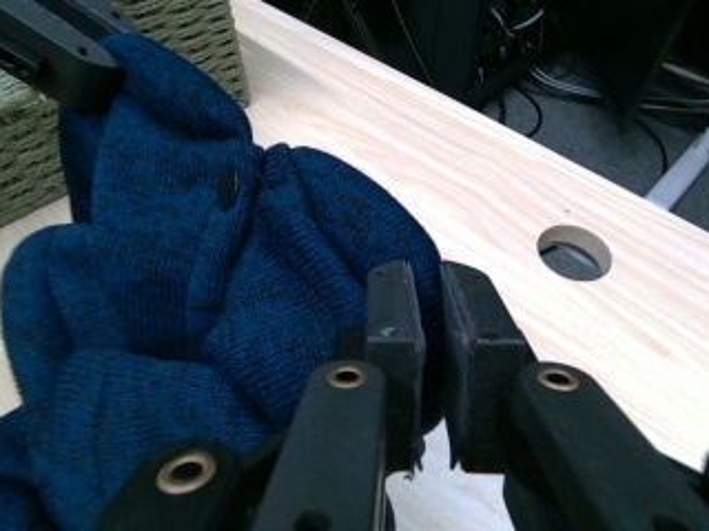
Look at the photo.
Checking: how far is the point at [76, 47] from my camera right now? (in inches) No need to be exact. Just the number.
6
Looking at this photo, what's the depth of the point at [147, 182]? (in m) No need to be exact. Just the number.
0.14
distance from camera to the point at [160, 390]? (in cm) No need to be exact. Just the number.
10
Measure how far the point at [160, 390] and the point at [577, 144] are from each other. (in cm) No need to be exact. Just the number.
158
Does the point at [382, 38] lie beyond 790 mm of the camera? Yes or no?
Yes
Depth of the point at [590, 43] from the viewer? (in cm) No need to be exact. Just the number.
146
